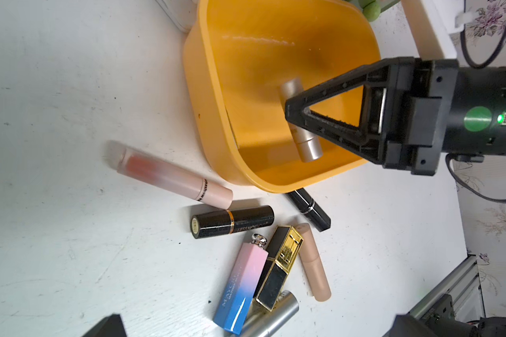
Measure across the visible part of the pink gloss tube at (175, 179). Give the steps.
Actual span ≈ 9.0 cm
Endpoints: (121, 159), (231, 200)
Span in pixels = √((231 − 121)² + (200 − 159)²) = 117 px
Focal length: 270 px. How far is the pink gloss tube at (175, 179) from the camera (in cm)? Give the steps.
Depth = focal length × actual span ÷ span in pixels = 270 × 9.0 ÷ 117 = 20.8 cm
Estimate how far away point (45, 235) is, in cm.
16.8
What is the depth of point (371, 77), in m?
0.173
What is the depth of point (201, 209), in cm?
23.4
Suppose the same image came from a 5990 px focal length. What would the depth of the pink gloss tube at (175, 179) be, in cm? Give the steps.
Depth = focal length × actual span ÷ span in pixels = 5990 × 9.0 ÷ 117 = 460.8 cm
